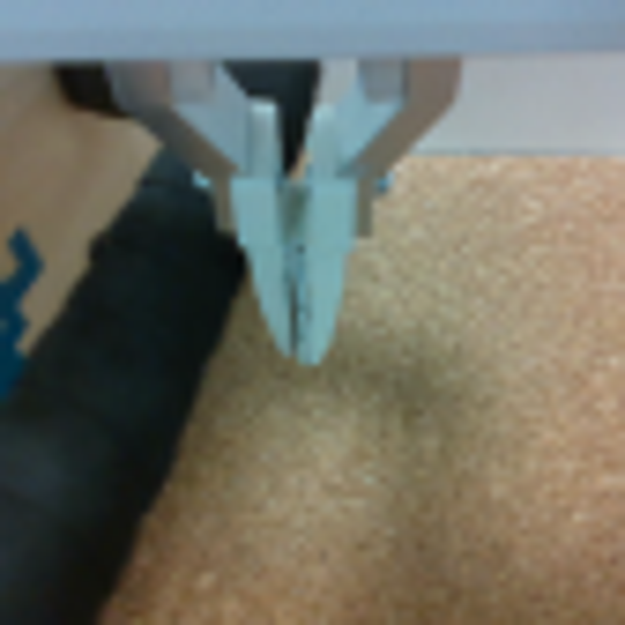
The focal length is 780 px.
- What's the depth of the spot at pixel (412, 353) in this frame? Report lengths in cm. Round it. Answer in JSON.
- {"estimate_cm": 34}
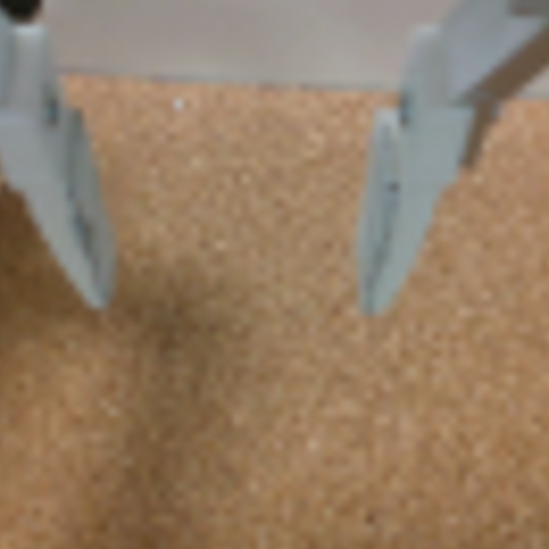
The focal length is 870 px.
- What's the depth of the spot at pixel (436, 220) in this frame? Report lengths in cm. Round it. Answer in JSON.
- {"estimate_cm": 38}
